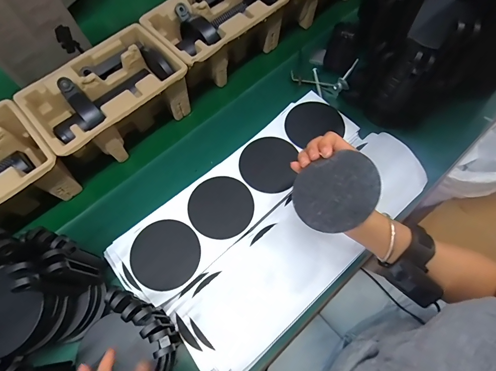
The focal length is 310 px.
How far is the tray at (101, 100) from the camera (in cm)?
50.9
